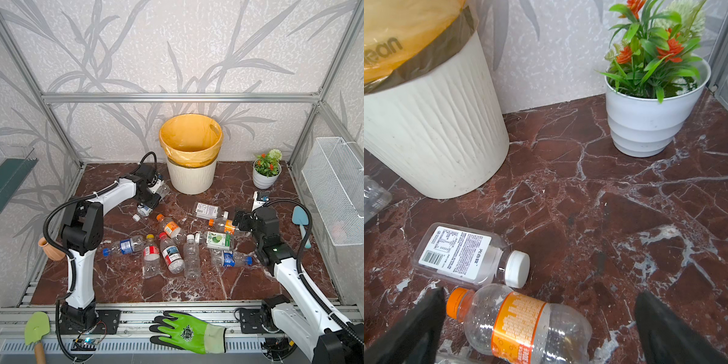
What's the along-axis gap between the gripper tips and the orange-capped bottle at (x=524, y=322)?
approximately 0.057 metres
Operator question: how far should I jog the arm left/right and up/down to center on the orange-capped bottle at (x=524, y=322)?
0.010 metres left and 0.110 metres down
